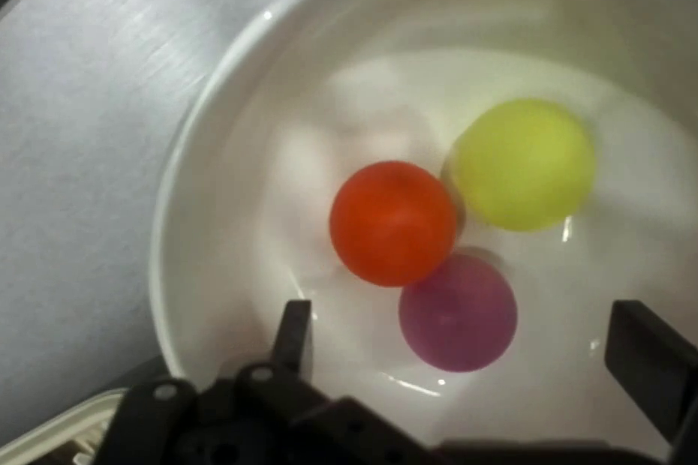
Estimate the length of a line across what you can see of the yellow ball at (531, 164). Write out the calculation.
Real size ~ 4.4 cm
Endpoints: (446, 164), (596, 164)
Size in the image = 596 - 446 = 150 px
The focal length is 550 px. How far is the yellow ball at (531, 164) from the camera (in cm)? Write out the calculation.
Depth = focal length * real size / size in the image = 550 * 4.4 / 150 = 16.1 cm
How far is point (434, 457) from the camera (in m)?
0.084
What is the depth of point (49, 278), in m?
0.218
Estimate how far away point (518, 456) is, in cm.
9.4
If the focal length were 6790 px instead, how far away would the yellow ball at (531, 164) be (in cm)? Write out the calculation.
Depth = focal length * real size / size in the image = 6790 * 4.4 / 150 = 199.2 cm
